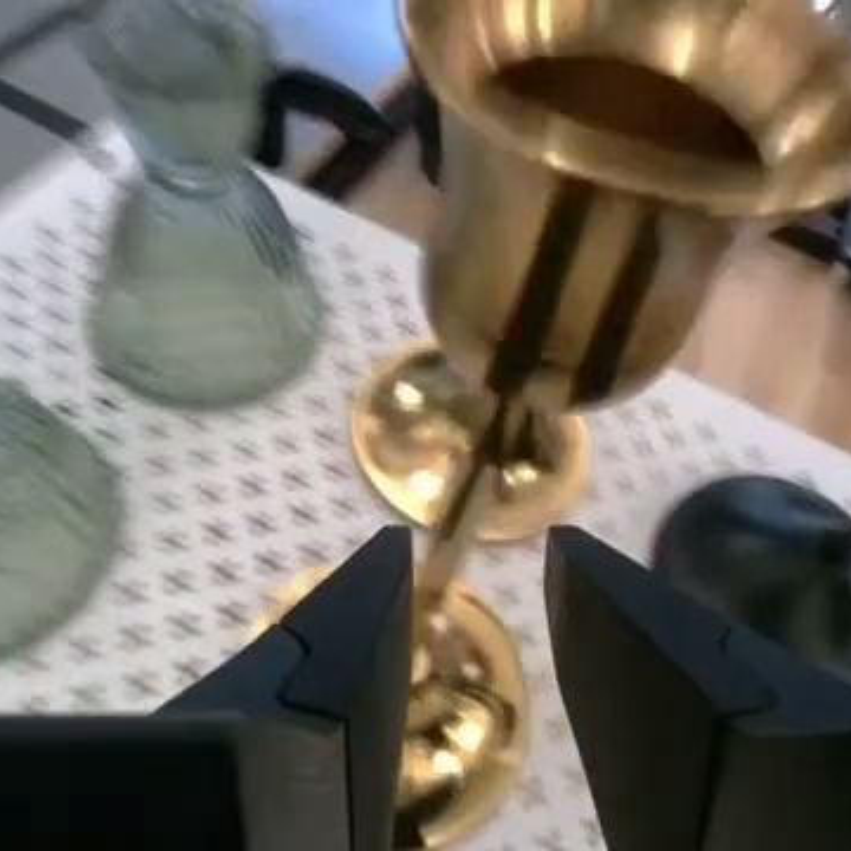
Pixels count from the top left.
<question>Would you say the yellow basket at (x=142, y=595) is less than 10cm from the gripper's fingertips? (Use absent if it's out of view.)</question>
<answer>absent</answer>
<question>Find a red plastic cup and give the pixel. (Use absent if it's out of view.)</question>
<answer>absent</answer>
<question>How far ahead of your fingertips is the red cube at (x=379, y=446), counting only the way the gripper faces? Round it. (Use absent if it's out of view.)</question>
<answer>absent</answer>
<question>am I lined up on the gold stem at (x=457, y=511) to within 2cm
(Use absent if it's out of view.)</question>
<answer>no</answer>
